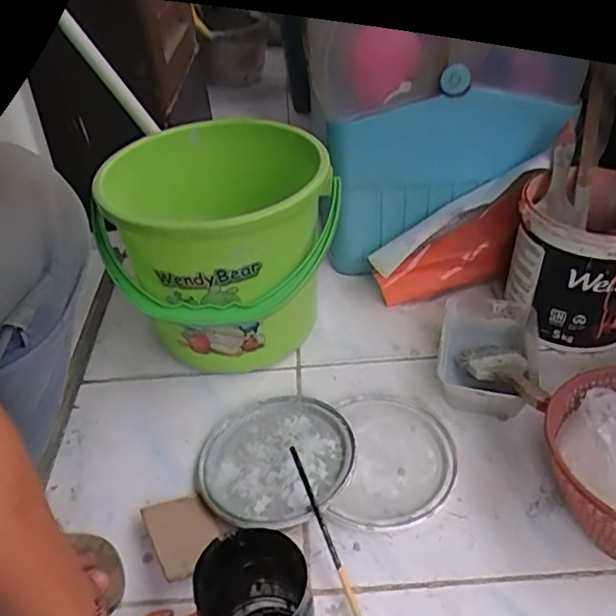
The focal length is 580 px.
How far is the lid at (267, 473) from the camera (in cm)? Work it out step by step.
Edge pixels: (196, 461), (354, 461)
Real size ≈ 17.6 cm
Apparent size = 354 − 196 = 158 px
Depth = focal length × real size / apparent size = 580 × 17.6 / 158 = 64.6 cm
